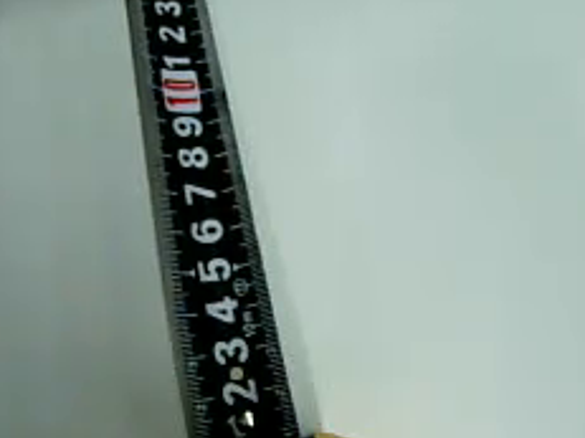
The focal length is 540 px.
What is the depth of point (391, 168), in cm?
14.7
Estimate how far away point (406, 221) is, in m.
0.14
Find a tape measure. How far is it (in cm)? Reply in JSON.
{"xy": [229, 343], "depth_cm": 11.0}
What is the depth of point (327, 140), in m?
0.15
